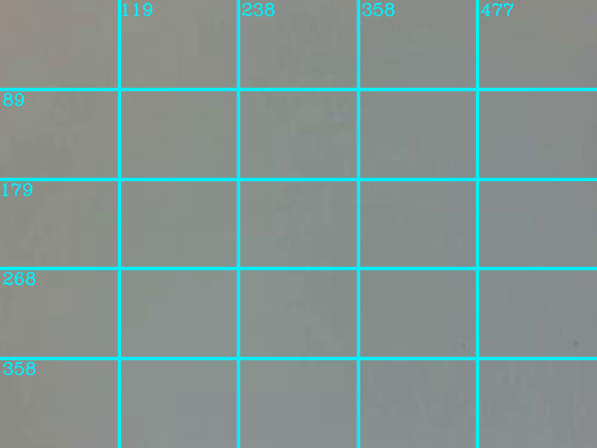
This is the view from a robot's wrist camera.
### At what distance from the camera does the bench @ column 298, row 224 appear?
21.9 inches

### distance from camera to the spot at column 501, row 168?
22.9 inches

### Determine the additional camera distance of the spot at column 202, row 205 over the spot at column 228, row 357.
3.2 inches

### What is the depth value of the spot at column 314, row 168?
23.3 inches

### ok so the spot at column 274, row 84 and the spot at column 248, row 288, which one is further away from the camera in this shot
The spot at column 274, row 84

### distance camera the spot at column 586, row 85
24.9 inches

